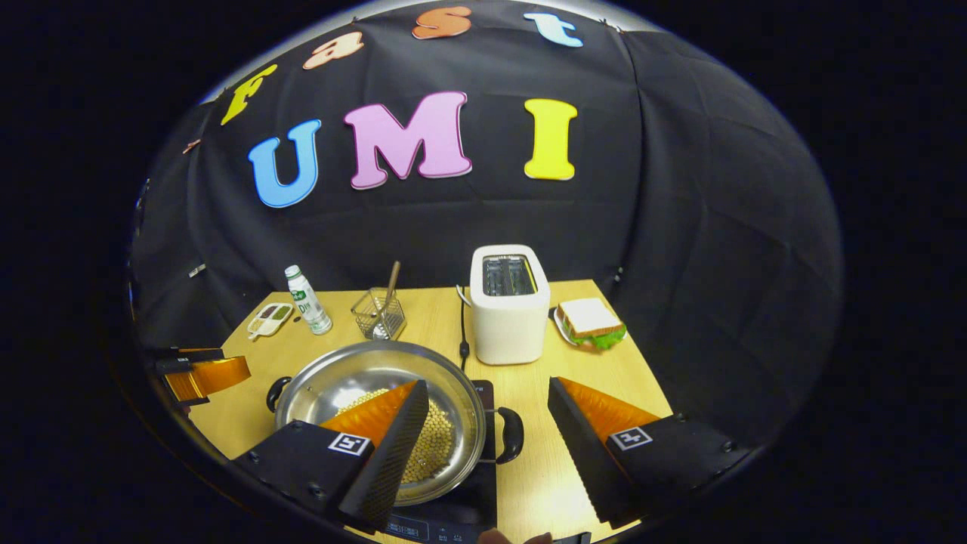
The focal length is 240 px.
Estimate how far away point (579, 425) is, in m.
0.08
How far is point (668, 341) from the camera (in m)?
0.71
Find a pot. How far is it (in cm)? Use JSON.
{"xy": [381, 363], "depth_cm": 31.3}
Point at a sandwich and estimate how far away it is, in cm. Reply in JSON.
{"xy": [592, 327], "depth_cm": 42.8}
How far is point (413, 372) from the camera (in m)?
0.31
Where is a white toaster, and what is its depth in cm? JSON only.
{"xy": [508, 282], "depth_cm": 41.0}
